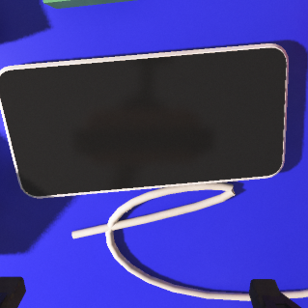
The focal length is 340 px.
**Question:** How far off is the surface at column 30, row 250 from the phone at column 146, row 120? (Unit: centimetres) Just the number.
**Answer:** 11.2

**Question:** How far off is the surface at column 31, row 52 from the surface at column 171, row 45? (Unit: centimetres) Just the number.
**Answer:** 7.2

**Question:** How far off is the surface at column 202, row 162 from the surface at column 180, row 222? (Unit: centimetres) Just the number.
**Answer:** 4.4

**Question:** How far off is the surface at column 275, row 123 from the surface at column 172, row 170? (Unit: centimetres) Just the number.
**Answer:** 6.2

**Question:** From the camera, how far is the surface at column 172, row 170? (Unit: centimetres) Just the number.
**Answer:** 19.0

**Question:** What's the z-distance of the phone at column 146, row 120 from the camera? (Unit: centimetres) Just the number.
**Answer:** 18.2

